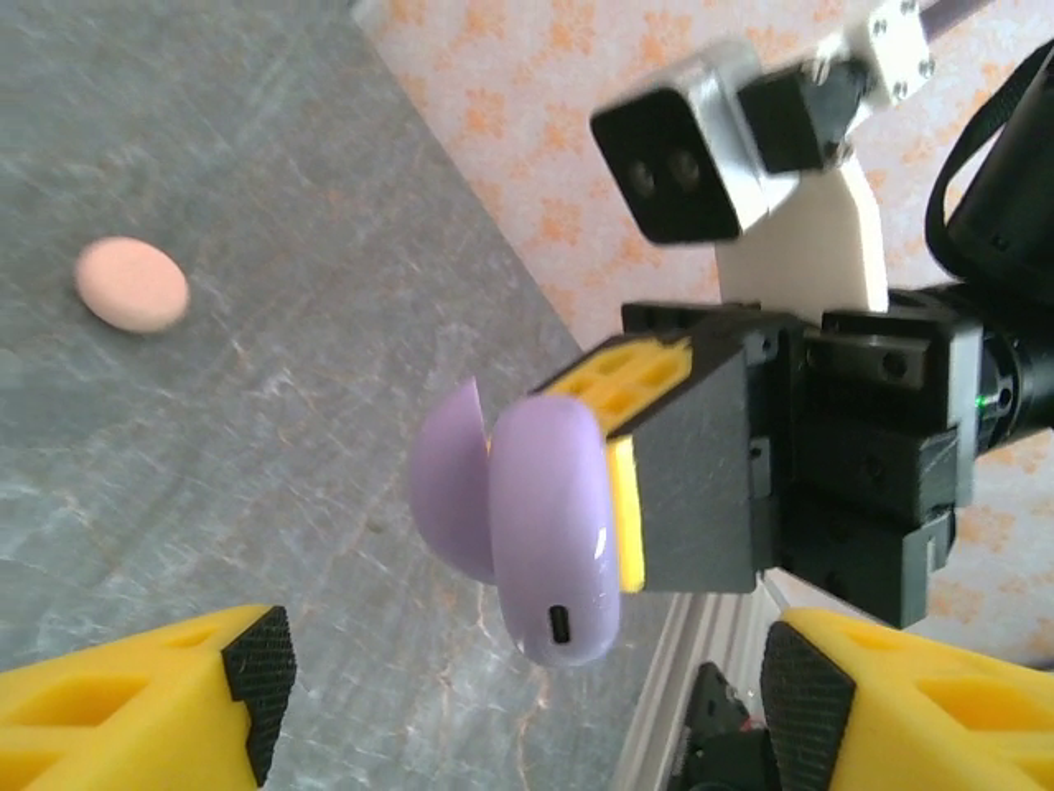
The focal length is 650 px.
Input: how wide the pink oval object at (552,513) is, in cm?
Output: 1.9cm
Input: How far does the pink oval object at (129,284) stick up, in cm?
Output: 2.1cm
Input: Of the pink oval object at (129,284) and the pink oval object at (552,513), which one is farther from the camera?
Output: the pink oval object at (129,284)
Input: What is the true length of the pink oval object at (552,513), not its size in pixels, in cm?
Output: 4.4cm
